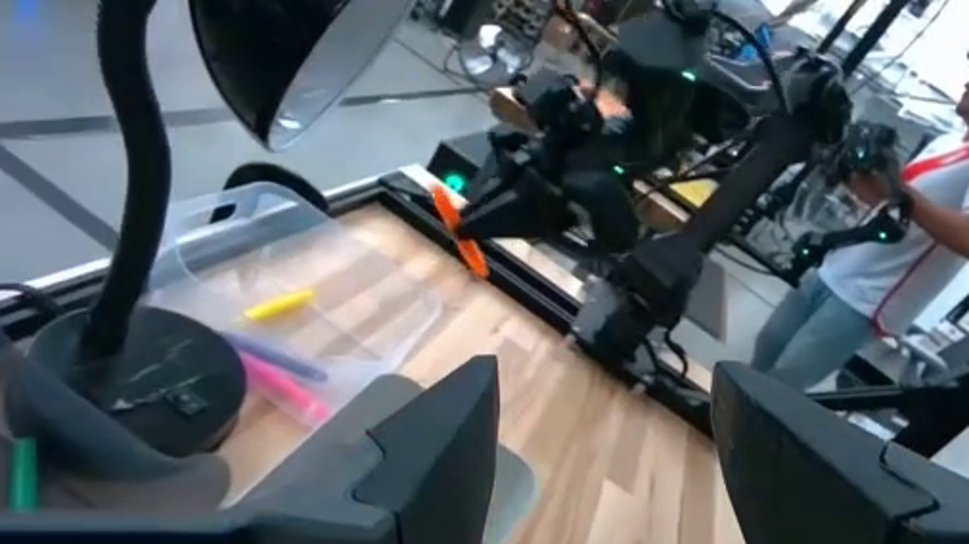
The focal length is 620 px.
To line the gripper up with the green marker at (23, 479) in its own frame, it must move 6 in down.
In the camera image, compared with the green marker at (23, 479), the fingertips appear higher.
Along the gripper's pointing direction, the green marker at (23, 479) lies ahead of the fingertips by 7 in.
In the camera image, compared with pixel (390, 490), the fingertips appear higher.
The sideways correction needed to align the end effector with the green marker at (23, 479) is 11 in to the left.
